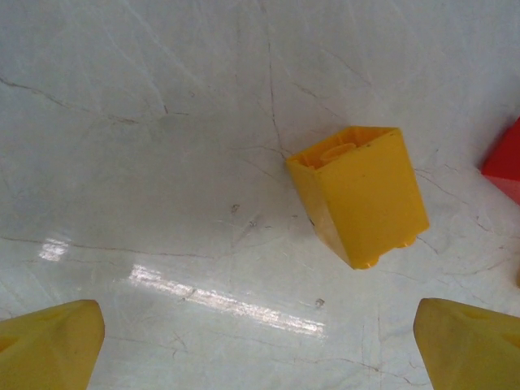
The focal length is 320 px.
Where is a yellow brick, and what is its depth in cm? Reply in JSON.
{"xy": [357, 195], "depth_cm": 10.2}
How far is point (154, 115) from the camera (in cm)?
11.3
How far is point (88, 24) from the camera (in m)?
0.10
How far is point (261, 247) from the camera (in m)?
0.13
